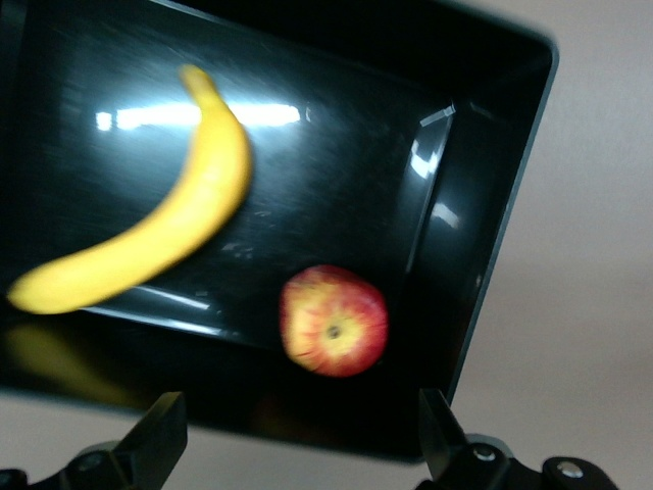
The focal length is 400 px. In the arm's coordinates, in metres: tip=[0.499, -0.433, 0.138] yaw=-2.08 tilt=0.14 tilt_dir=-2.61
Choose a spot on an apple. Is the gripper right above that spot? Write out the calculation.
Apple: pixel (334, 313)
Where the gripper would land: (296, 330)
Error right in the picture ~ 0.023 m
Error up in the picture ~ 0.010 m
Picture right, in the arm's axes = (cos(yaw), sin(yaw)) = (cos(-2.08), sin(-2.08)) = (-0.487, -0.873)
Picture up, in the arm's axes = (-sin(yaw), cos(yaw)) = (0.873, -0.487)
Move = error right * picture right + error up * picture up = 0.023 * (-0.487, -0.873) + 0.010 * (0.873, -0.487) = (-0.002, -0.025) m
New position = tip + move = (0.499, -0.433) + (-0.002, -0.025) = (0.497, -0.458) m
Length of the move = sqrt((-0.002)**2 + (-0.025)**2) = 0.025 m
Lined up (within 0.02 m)? 0.025 >= 0.02, so no
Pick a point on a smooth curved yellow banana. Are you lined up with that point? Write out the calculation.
Smooth curved yellow banana: pixel (209, 191)
Where the gripper would land: (296, 330)
Error right in the picture ~ -0.051 m
Error up in the picture ~ 0.086 m
Picture right, in the arm's axes = (cos(yaw), sin(yaw)) = (cos(-2.08), sin(-2.08)) = (-0.487, -0.873)
Picture up, in the arm's axes = (-sin(yaw), cos(yaw)) = (0.873, -0.487)
Move = error right * picture right + error up * picture up = -0.051 * (-0.487, -0.873) + 0.086 * (0.873, -0.487) = (0.100, 0.003) m
New position = tip + move = (0.499, -0.433) + (0.100, 0.003) = (0.599, -0.430) m
Length of the move = sqrt(0.100**2 + 0.003**2) = 0.100 m
Lined up (within 0.02 m)? 0.100 >= 0.02, so no
